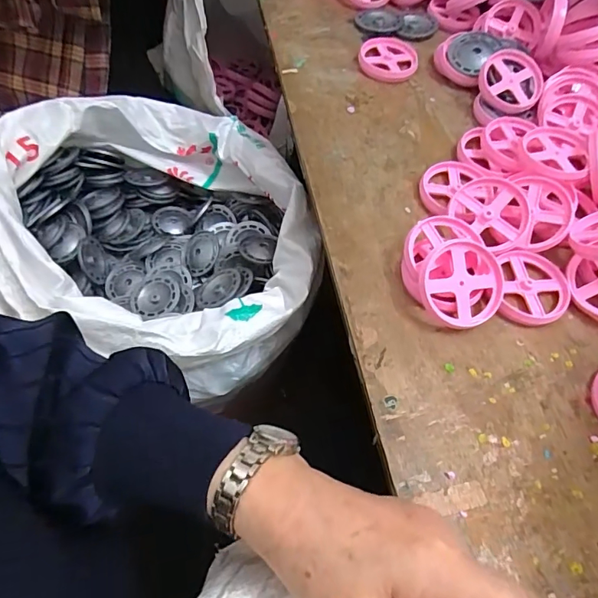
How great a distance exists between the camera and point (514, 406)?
1.043ft

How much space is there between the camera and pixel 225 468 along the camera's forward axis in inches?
9.20

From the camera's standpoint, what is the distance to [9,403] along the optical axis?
0.25 m

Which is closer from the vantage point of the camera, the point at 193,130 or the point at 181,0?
the point at 193,130

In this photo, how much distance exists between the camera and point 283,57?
0.51m

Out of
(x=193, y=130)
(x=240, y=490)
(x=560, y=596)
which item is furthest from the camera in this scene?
(x=193, y=130)

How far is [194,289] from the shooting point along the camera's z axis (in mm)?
560

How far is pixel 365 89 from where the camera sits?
49.1cm

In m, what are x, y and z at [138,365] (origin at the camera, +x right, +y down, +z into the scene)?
(-0.094, 0.039, 0.275)

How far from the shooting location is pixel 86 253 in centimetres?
55.6

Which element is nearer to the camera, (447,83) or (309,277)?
(309,277)

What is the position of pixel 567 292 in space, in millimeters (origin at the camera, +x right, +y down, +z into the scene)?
(210, -5, 358)

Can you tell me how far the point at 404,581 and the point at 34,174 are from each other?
59.3cm

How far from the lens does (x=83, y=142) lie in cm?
59.9

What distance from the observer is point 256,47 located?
0.92 meters

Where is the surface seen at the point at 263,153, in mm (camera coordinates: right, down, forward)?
(-41, -172, 547)

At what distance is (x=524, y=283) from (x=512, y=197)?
7.3 cm

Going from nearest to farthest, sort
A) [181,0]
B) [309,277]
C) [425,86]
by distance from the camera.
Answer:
[309,277]
[425,86]
[181,0]

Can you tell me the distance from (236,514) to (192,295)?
1.154 ft

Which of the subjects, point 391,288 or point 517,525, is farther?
point 391,288

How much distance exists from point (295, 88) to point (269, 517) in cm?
41.7

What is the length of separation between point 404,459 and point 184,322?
0.23 meters

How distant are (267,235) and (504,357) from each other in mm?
315
